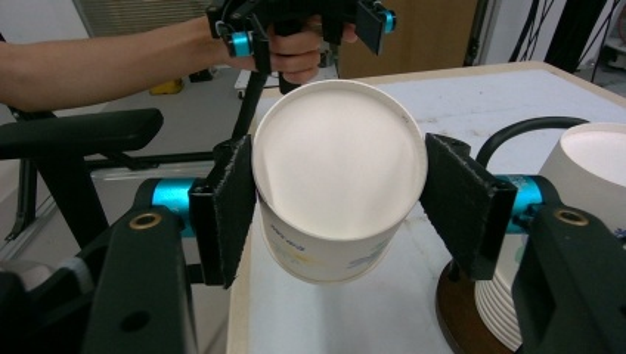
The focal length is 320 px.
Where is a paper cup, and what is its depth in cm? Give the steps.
Pixel: (340, 165)
Edges: (258, 194), (426, 164)
Size in the image = √((426 - 258)² + (194 - 164)²) = 171 px
True size ≈ 5.5 cm
Distance = focal length × true size / size in the image = 320 × 5.5 / 171 = 10.3 cm
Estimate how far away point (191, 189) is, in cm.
7.5
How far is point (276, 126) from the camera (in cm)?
11.6
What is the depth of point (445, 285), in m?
0.227
